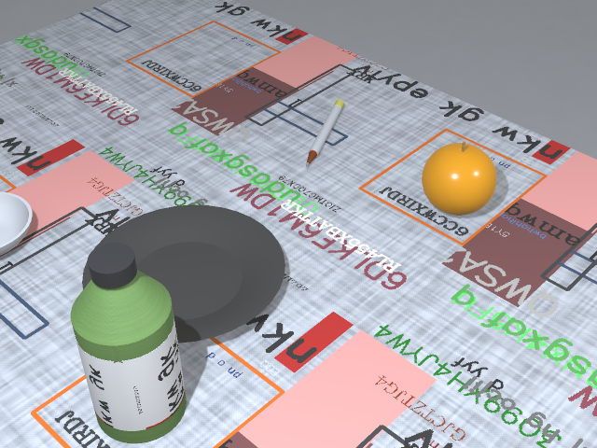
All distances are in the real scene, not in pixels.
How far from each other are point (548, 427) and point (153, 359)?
0.292 m

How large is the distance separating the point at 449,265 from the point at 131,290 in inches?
12.55

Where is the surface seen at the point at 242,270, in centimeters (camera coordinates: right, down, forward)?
(-4.9, 4.1, 75.6)

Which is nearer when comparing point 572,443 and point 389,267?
point 572,443

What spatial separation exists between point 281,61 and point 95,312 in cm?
56.7

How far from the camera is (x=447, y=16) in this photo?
9.989ft

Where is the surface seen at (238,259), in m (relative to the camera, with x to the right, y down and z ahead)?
(-0.054, 0.032, 0.766)

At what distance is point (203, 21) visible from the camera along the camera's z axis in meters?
1.131

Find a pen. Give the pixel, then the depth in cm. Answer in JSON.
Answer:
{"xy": [325, 131], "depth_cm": 91.3}

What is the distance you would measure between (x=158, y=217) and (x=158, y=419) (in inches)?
9.28

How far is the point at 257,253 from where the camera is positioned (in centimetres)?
76.2

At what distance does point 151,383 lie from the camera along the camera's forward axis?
0.588 meters

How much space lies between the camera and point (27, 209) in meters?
0.794

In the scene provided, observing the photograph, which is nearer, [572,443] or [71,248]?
[572,443]

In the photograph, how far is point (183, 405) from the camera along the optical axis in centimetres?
63.8

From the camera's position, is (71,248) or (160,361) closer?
(160,361)

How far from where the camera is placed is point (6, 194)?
810 mm

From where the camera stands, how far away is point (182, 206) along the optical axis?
0.805 meters

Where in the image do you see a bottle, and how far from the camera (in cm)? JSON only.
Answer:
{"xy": [129, 348], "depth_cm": 55.9}
